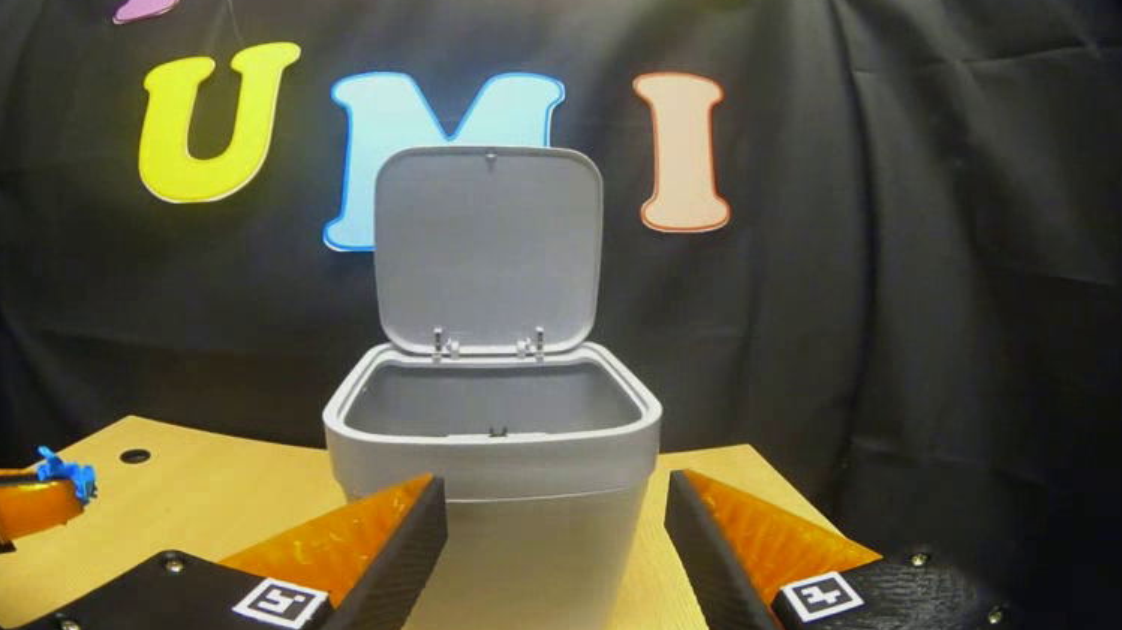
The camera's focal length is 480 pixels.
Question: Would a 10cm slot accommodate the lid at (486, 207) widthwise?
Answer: No.

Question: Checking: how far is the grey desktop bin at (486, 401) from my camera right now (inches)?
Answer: 16.7in.

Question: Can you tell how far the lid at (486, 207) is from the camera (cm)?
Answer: 39.4cm.

